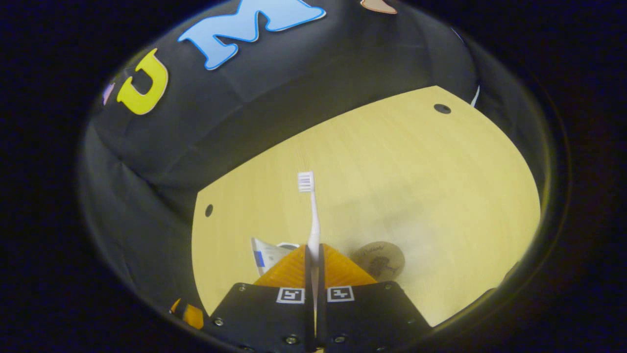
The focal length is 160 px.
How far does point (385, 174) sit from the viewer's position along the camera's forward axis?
26.5cm

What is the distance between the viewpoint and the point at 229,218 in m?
0.370

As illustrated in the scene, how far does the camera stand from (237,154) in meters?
0.498

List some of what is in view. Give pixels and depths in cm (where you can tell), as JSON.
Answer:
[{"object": "desktop", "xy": [392, 166], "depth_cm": 27.1}, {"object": "coaster", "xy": [379, 260]}, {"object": "toothbrush", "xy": [315, 232], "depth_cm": 13.9}, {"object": "toothpaste tube", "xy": [267, 255]}]

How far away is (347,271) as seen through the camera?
3.68 inches

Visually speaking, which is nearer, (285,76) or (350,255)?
(350,255)

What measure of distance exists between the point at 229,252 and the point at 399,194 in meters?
0.372

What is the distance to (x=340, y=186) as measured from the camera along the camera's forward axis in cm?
28.9

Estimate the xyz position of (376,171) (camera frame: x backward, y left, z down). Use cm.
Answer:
(-27.8, -12.4, -4.3)

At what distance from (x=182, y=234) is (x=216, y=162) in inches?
16.75

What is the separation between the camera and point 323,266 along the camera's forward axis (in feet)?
0.330

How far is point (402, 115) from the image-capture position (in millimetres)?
327

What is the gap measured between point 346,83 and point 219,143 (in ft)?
1.415

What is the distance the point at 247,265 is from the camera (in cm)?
28.0

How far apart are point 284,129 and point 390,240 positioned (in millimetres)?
424

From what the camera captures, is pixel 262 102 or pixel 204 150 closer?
pixel 262 102

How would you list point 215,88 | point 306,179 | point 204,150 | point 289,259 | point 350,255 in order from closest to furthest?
1. point 289,259
2. point 306,179
3. point 350,255
4. point 215,88
5. point 204,150

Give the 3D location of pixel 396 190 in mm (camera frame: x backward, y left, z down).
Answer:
(-238, -143, -2)
